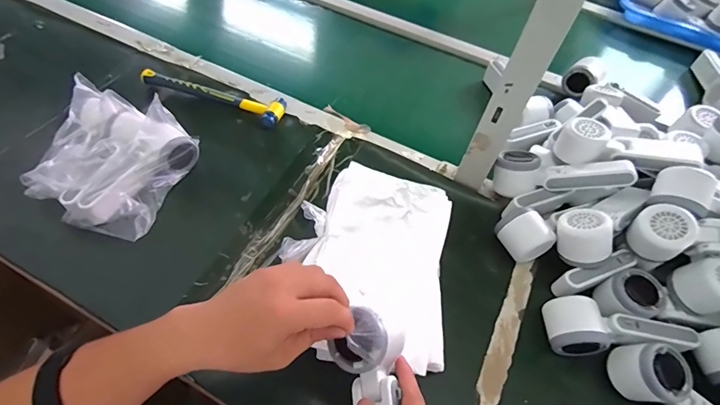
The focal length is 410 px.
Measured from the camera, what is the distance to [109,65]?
2.381 feet

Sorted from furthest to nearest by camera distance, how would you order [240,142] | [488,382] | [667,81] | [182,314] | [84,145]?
1. [667,81]
2. [240,142]
3. [84,145]
4. [488,382]
5. [182,314]

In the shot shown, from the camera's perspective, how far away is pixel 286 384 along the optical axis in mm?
432

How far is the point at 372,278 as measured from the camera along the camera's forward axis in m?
0.460

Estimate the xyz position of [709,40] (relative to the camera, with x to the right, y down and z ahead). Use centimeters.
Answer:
(75.8, -35.1, 94.7)

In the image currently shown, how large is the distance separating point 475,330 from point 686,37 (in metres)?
0.911

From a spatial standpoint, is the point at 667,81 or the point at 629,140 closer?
the point at 629,140

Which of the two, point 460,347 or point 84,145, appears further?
point 84,145

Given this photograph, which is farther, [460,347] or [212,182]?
[212,182]

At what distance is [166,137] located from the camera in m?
0.539

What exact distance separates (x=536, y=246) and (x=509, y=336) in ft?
0.378

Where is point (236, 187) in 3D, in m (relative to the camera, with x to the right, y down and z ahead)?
(-0.178, -0.020, 0.578)

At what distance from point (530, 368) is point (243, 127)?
20.49 inches

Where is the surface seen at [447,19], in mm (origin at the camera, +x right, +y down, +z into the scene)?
(408, -856, 1977)

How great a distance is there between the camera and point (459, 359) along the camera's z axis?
1.539ft

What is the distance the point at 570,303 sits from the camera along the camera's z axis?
18.89 inches

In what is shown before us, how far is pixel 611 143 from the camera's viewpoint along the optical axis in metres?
0.575

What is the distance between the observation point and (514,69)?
1.522 feet

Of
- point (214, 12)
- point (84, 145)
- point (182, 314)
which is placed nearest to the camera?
point (182, 314)

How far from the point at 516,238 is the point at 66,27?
870mm

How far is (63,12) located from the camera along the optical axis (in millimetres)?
773

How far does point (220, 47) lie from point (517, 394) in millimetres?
2149

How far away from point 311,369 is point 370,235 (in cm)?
16.5
